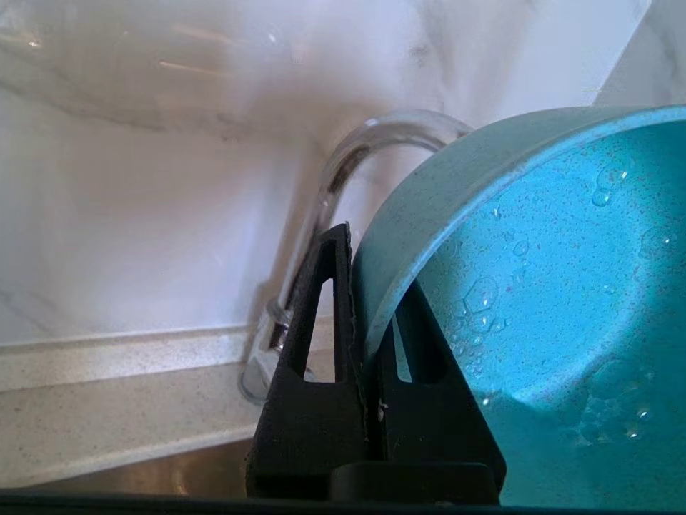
The surface at (x=93, y=74) sits 32.1 cm from the camera.
The z-distance from the camera to the surface at (x=69, y=75) is 31.3 cm.
The offset in depth of the surface at (x=231, y=324) relative to the surface at (x=168, y=415) is 7.6 cm.
Along the camera's viewing axis, the surface at (x=240, y=202) is 42.7 cm out.
The depth of the surface at (x=186, y=230) is 41.9 cm.
From the lens, the surface at (x=211, y=182) is about 40.8 cm away.
